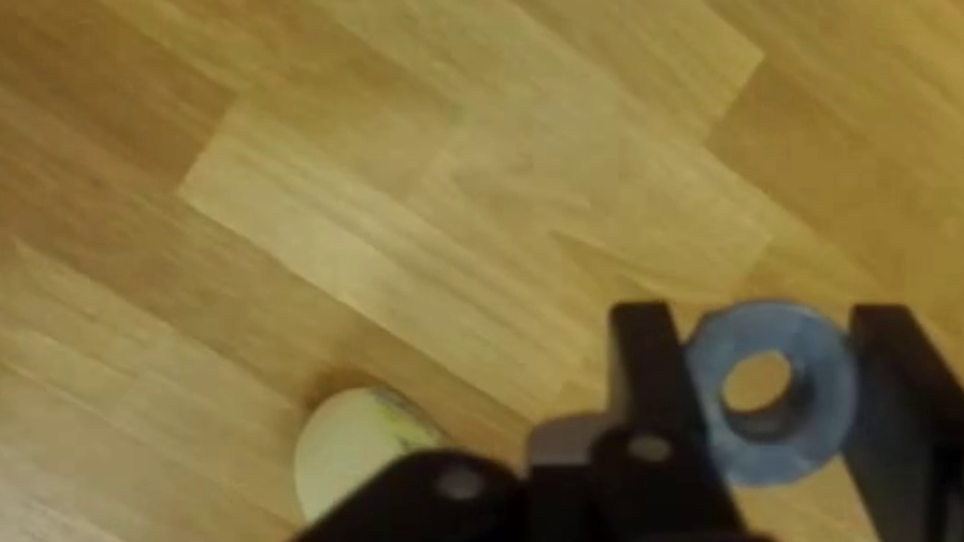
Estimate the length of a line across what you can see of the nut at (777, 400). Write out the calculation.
True span ~ 2.4 cm
Edges: (756, 301), (796, 482)
Span in pixels = sqrt((796 - 756)**2 + (482 - 301)**2) = 185 px
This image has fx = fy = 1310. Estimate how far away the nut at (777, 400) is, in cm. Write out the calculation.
Distance = focal length * true span / span in pixels = 1310 * 2.4 / 185 = 17.0 cm
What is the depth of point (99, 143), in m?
0.29
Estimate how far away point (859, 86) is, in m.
0.33
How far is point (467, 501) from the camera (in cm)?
11.6
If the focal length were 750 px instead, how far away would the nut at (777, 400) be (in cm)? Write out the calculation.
Distance = focal length * true span / span in pixels = 750 * 2.4 / 185 = 9.7 cm
